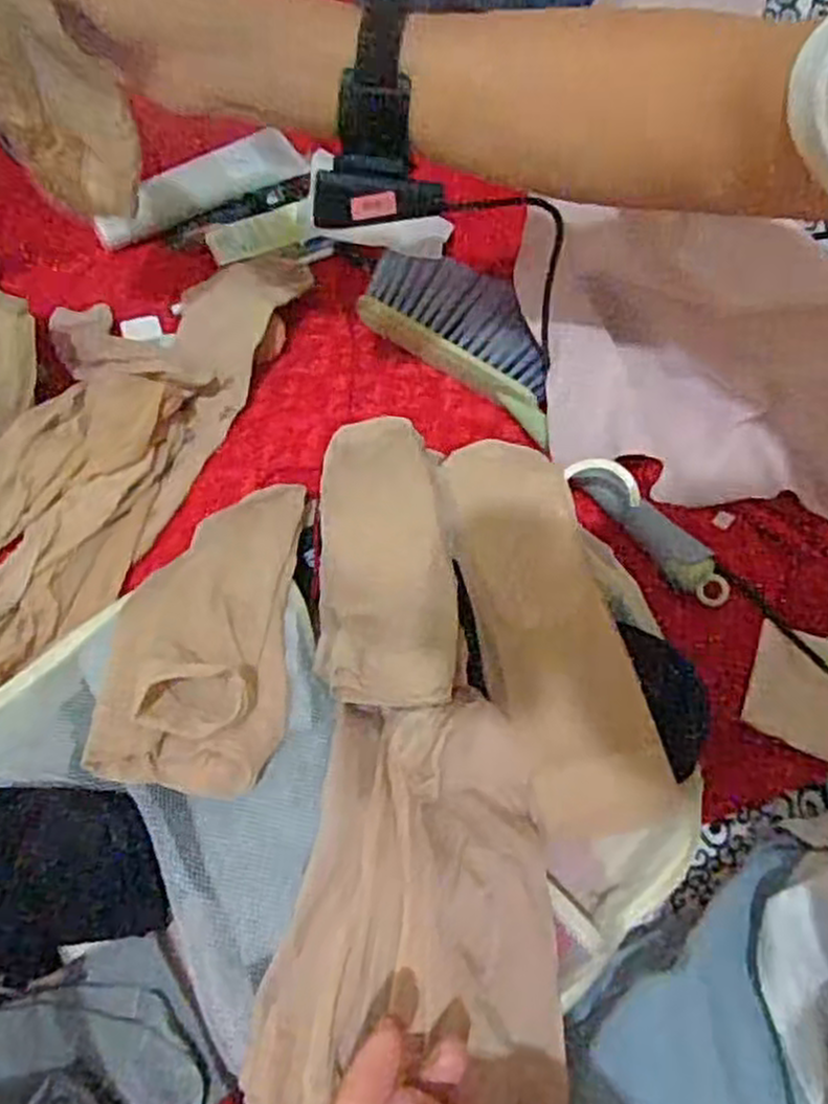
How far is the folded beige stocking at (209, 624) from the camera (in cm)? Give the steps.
Edges: (262, 490), (213, 799)
True size ≈ 18.0 cm
Size in pixels = √((262 - 213)² + (799 - 490)²) = 313 px
Focal length ≈ 820 px
Distance from the camera = focal length × true size / size in pixels = 820 × 18.0 / 313 = 47.2 cm
